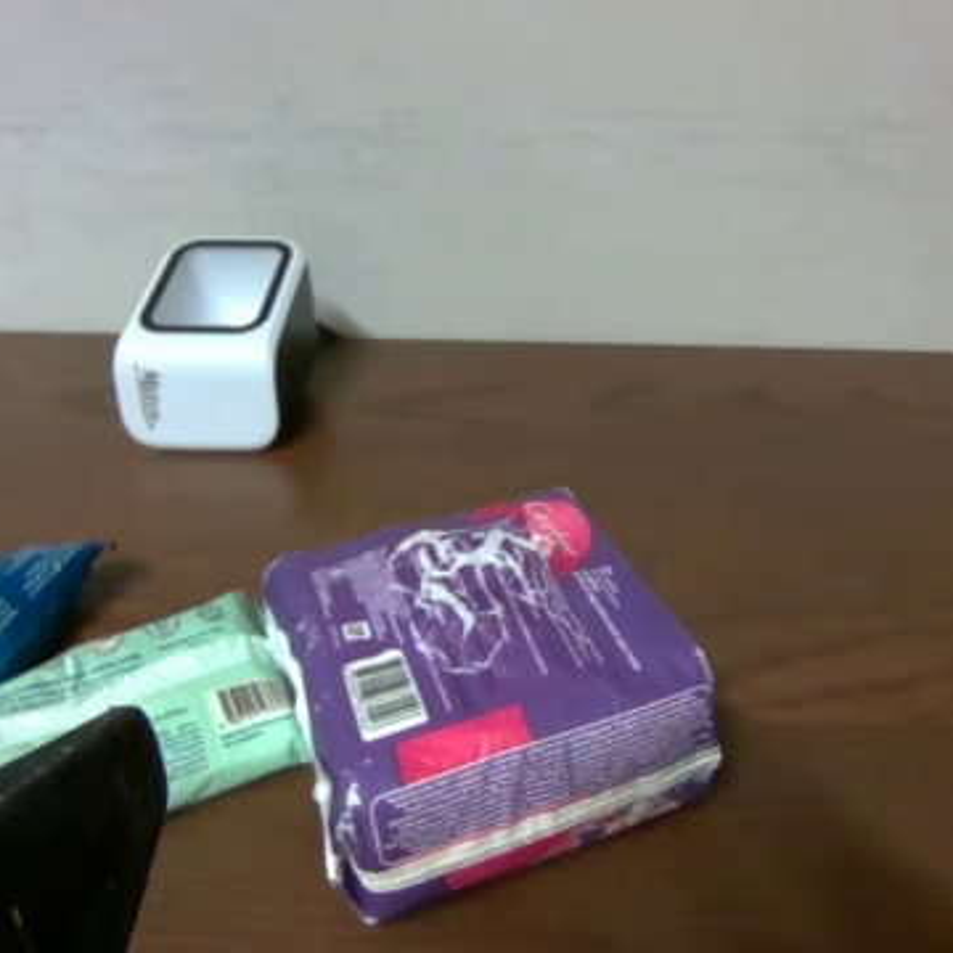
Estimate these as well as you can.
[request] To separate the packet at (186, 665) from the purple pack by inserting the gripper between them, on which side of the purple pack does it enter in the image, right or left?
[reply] Left
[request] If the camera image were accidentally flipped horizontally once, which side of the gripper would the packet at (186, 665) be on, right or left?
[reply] Right
